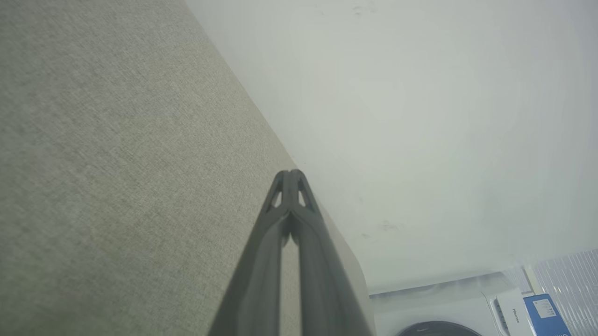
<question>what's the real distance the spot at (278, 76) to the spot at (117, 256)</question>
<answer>It's about 51.6 cm.</answer>
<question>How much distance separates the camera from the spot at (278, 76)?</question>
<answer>That's 57.1 cm.</answer>
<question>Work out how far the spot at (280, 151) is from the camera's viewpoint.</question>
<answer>I'd say 42.1 cm.</answer>
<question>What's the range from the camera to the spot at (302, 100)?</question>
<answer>The depth is 60.3 cm.</answer>
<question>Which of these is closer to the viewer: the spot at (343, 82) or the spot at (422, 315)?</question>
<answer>That's the spot at (343, 82).</answer>
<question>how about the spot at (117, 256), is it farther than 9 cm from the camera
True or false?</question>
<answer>true</answer>
